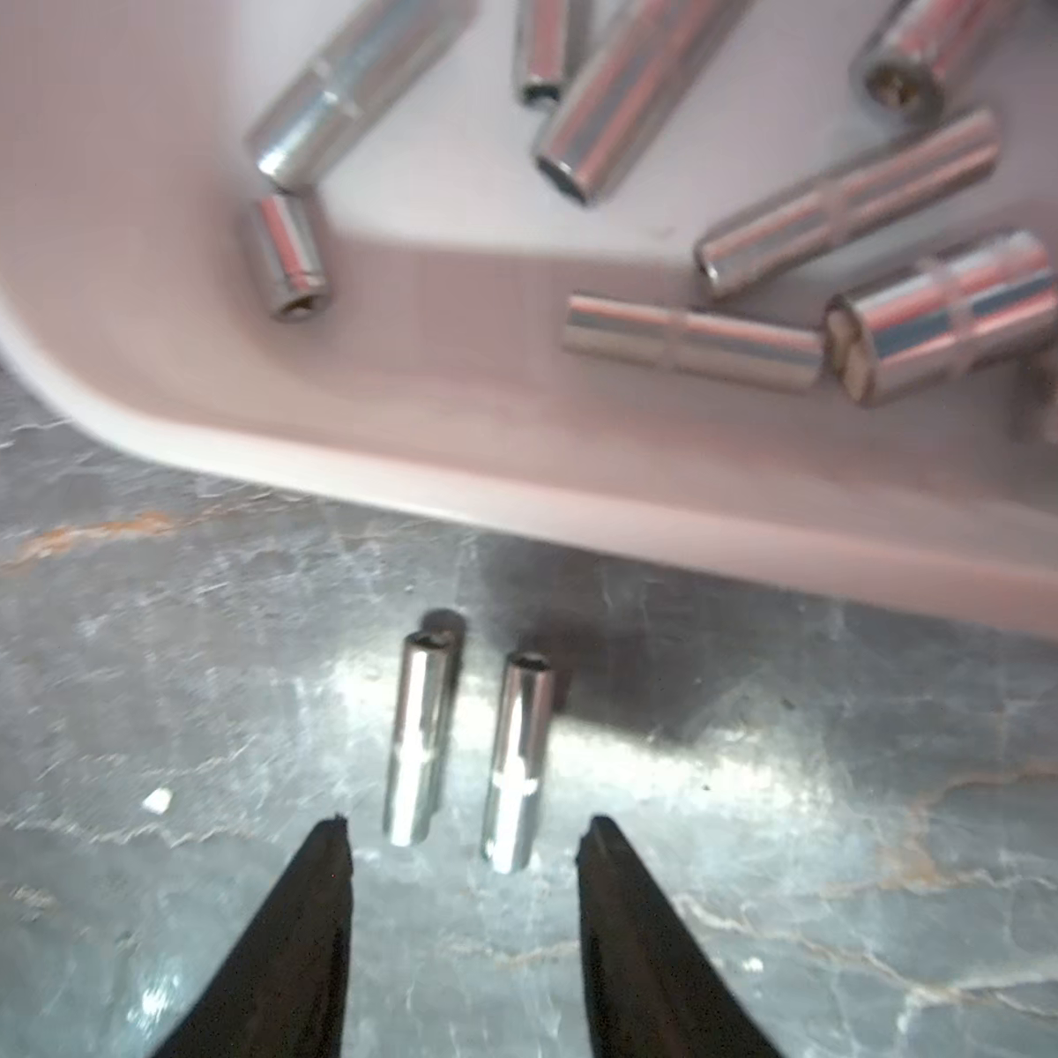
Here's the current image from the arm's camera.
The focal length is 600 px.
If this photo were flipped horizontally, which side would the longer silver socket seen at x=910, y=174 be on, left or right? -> left
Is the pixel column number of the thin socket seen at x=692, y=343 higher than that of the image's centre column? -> yes
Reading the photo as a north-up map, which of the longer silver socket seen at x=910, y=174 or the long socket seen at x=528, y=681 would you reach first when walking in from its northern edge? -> the longer silver socket
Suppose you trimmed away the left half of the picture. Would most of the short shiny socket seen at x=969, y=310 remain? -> yes
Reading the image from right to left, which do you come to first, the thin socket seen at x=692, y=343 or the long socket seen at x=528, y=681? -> the thin socket
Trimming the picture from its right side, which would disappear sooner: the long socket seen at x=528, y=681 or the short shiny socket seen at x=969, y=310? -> the short shiny socket
